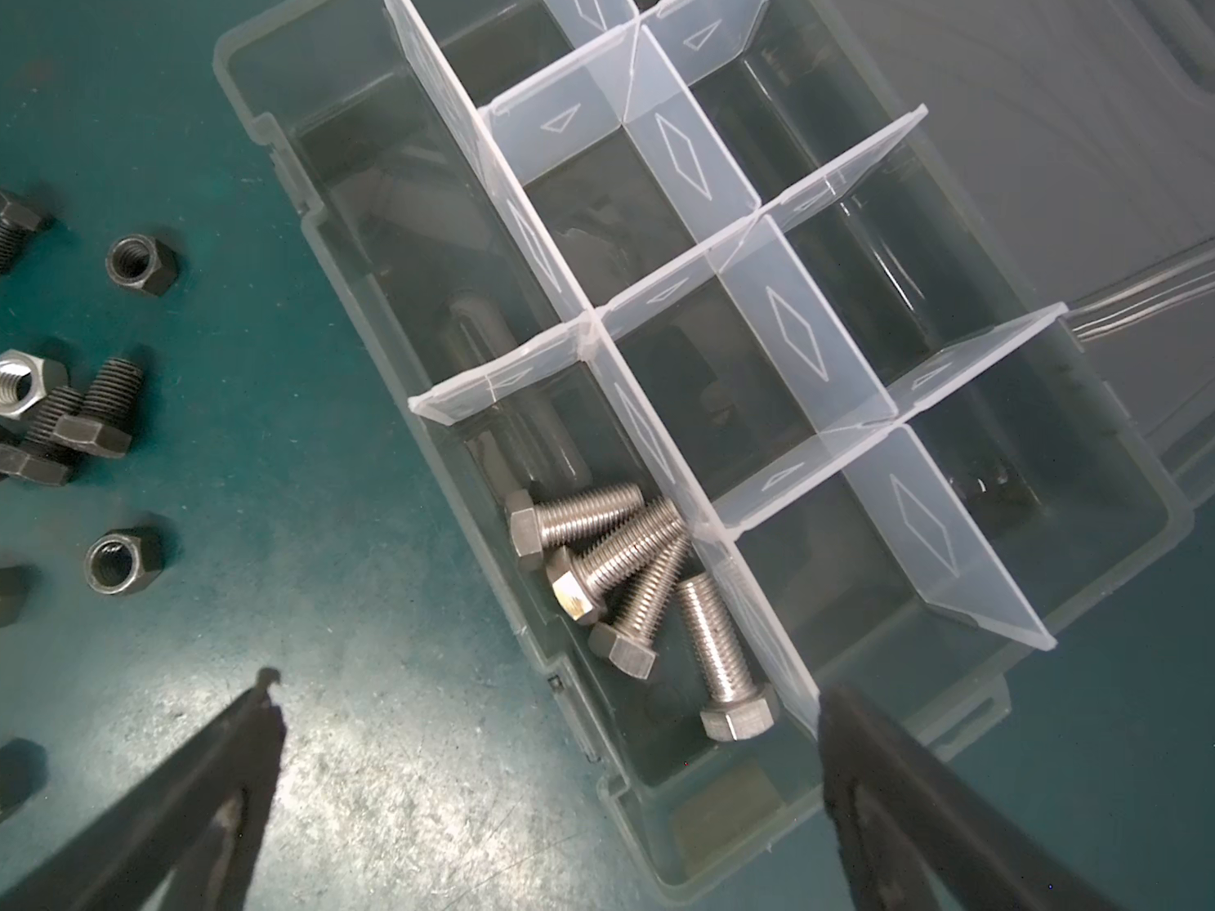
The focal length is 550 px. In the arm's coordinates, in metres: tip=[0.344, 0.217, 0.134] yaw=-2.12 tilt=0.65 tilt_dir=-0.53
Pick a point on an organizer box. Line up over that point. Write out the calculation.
Organizer box: at (256, 84)
Where the gripper would land: (542, 624)
Error right in the picture ≈ -0.106 m
Error up in the picture ≈ 0.180 m
Picture right, in the arm's axes = (cos(yaw), sin(yaw)) = (cos(-2.12), sin(-2.12)) = (-0.522, -0.853)
Picture up, in the arm's axes = (-sin(yaw), cos(yaw)) = (0.853, -0.522)
Move = error right · picture right + error up · picture up = -0.106 · (-0.522, -0.853) + 0.180 · (0.853, -0.522) = (0.209, -0.004) m
Target = tip + move = (0.344, 0.217) + (0.209, -0.004) = (0.553, 0.213) m
Distance to move = √(0.209² + (-0.004)²) = 0.209 m
Lined up already (within 0.02 m)? 0.209 ≥ 0.02, so no
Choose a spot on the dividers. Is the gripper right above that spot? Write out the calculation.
Dividers: at (681, 152)
Where the gripper would land: (542, 624)
Error right in the picture ≈ 0.052 m
Error up in the picture ≈ 0.156 m
Picture right, in the arm's axes = (cos(yaw), sin(yaw)) = (cos(-2.12), sin(-2.12)) = (-0.522, -0.853)
Picture up, in the arm's axes = (-sin(yaw), cos(yaw)) = (0.853, -0.522)
Move = error right · picture right + error up · picture up = 0.052 · (-0.522, -0.853) + 0.156 · (0.853, -0.522) = (0.106, -0.126) m
Target = tip + move = (0.344, 0.217) + (0.106, -0.126) = (0.450, 0.091) m
Distance to move = √(0.106² + (-0.126)²) = 0.165 m
Lined up (within 0.02 m)? 0.165 ≥ 0.02, so no
